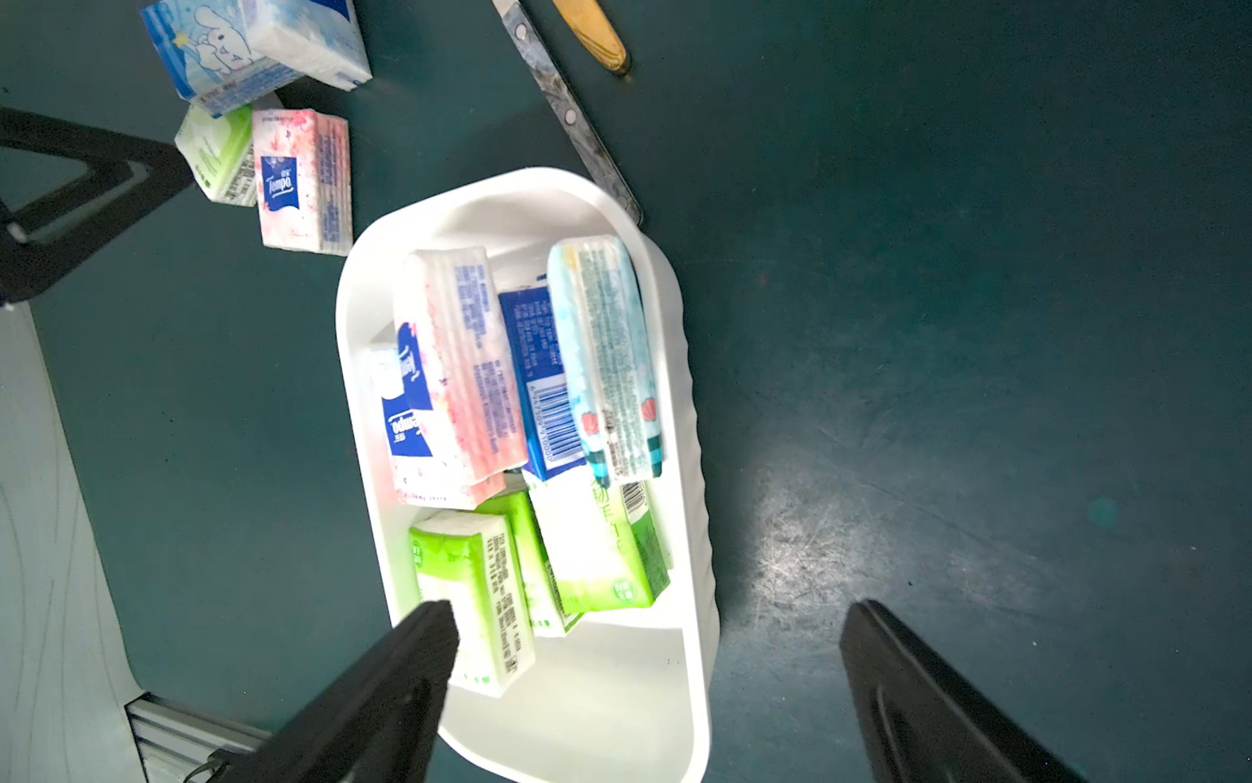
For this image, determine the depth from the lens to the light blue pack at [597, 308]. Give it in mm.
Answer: I'd say 138 mm.
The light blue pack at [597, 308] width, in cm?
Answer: It's about 2.8 cm across.
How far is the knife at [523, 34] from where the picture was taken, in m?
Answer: Somewhere near 0.212 m.
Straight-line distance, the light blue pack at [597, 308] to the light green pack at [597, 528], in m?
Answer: I get 0.109 m.
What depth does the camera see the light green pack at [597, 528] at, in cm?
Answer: 20.5 cm.
